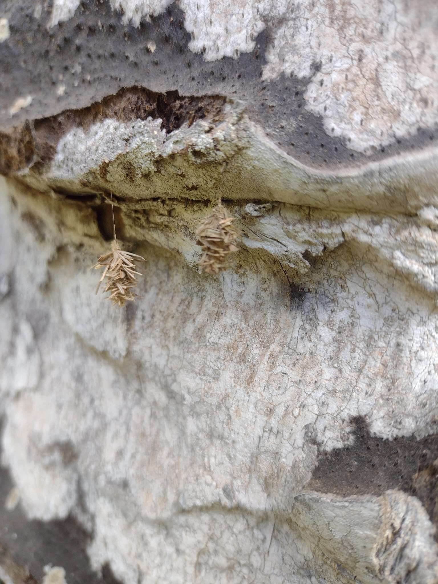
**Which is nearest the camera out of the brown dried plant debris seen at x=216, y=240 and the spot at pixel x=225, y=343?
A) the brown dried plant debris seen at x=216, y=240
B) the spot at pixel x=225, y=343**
A) the brown dried plant debris seen at x=216, y=240

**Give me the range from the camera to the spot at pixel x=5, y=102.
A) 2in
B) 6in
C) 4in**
B) 6in

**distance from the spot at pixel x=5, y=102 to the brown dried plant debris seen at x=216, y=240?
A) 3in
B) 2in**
A) 3in

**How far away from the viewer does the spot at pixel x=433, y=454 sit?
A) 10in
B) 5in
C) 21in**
B) 5in

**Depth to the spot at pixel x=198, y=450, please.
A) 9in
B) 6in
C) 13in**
B) 6in

